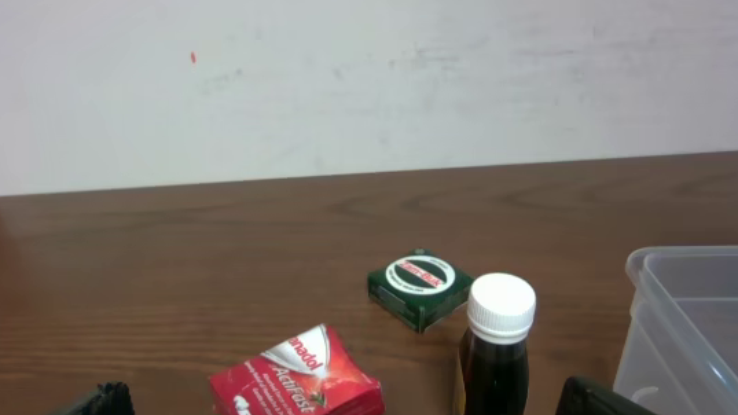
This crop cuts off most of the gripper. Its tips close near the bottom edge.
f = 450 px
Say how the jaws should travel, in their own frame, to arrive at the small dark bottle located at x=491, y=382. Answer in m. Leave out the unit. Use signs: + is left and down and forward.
[-0.077, 0.084, 0.095]

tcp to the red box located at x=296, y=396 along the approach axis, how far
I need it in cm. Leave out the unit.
12.5

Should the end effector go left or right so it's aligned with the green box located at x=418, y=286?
right

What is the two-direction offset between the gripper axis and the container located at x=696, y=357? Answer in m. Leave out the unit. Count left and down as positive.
[-0.169, 0.066]

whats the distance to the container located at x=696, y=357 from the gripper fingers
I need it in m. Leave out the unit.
0.203

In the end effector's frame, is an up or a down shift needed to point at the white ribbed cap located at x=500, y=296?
down

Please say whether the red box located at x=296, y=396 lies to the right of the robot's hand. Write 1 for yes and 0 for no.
0

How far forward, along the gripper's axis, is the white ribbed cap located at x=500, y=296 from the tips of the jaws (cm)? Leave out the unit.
10.5

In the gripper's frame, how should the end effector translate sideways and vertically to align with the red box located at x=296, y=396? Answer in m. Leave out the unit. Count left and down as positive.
[0.022, 0.124]

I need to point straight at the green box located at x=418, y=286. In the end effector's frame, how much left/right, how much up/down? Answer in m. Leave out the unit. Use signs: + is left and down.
[-0.067, 0.115]

